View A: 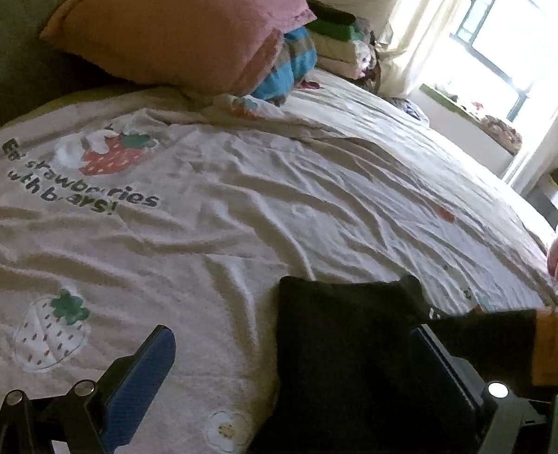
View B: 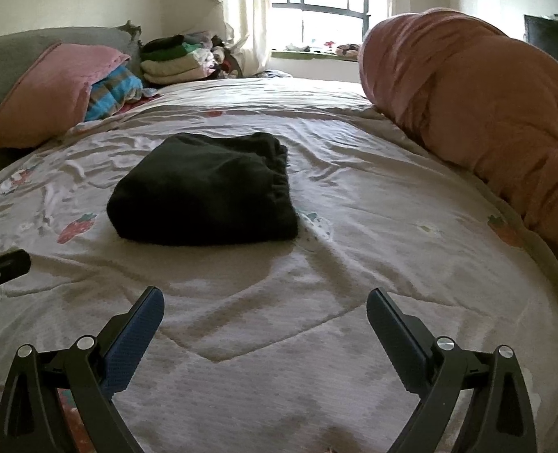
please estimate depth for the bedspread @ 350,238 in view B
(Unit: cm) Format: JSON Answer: {"value_cm": 24.4}
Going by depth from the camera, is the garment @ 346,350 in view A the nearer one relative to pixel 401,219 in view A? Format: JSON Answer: {"value": true}
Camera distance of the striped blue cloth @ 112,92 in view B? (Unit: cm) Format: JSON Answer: {"value_cm": 69.9}
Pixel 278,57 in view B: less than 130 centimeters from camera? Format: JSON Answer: {"value": false}
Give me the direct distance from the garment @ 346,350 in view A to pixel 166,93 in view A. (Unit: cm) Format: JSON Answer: {"value_cm": 50.2}
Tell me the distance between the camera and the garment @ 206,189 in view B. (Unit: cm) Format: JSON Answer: {"value_cm": 23.4}
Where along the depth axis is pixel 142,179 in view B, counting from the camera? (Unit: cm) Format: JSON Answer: {"value_cm": 22.4}
